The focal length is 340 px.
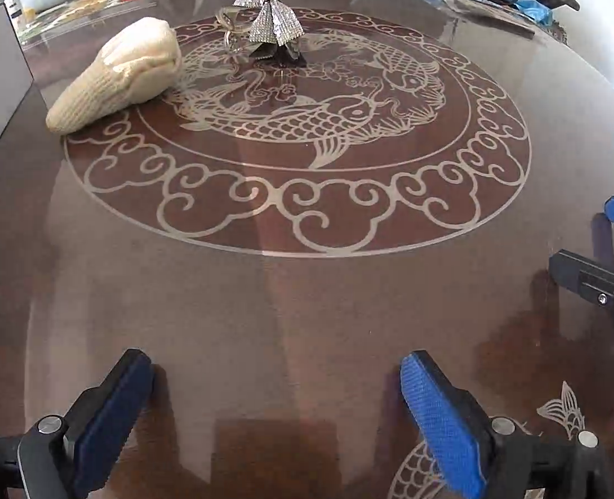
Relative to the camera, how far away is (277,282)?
135 millimetres

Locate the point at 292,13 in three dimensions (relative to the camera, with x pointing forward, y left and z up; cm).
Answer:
(20.0, 0.6, 16.6)

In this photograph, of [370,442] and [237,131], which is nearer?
[370,442]

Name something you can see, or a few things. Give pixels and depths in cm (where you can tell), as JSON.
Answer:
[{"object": "cream knitted pouch", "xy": [120, 75], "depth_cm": 16.6}, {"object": "small white bottle", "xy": [12, 0]}, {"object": "glittery silver bow clip", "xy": [268, 16], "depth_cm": 20.4}, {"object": "round glass table", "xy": [282, 309]}]

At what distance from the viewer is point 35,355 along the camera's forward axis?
10.6 cm

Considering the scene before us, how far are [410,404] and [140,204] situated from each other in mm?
146

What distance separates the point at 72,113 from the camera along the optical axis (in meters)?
0.17

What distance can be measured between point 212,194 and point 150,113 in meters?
0.09

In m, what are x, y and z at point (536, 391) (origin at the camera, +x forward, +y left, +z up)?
(0.115, -0.102, -0.059)

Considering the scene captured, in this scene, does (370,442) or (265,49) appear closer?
(370,442)

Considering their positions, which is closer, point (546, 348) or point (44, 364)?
point (44, 364)

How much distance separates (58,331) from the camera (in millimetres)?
113

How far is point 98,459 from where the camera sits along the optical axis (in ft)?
0.20

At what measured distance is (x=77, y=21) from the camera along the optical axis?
34.3 cm

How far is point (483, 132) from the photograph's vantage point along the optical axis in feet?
0.69

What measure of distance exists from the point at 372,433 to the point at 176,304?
8.8 centimetres

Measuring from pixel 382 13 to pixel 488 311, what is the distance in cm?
37.5

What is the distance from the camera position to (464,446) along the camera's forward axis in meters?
0.07
